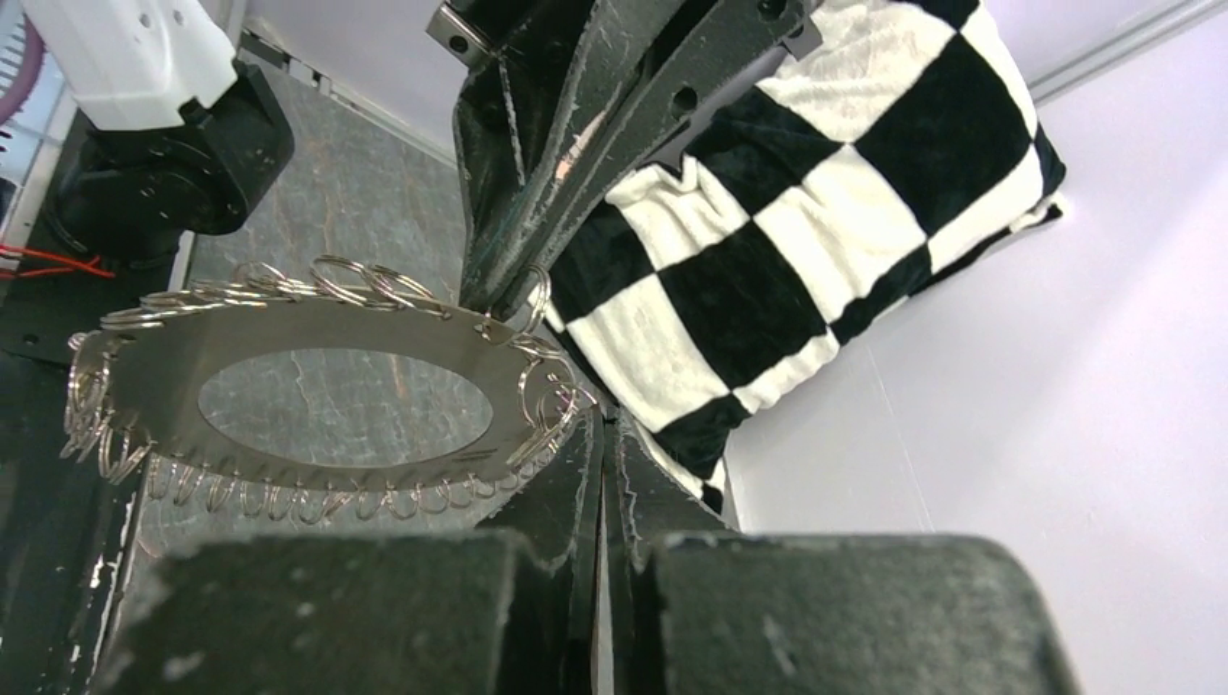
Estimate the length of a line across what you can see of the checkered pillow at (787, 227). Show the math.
Physical size ≈ 54.4 cm
Edges: (593, 376), (1009, 57)
Apparent size = √((1009 - 593)² + (376 - 57)²) = 524 px
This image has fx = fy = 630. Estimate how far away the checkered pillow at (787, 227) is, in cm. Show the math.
Depth = focal length · physical size / apparent size = 630 · 54.4 / 524 = 65.4 cm
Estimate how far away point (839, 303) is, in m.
0.695
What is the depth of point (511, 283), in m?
0.164
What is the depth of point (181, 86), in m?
0.300
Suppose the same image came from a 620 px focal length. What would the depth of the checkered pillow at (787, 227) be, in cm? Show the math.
Depth = focal length · physical size / apparent size = 620 · 54.4 / 524 = 64.4 cm
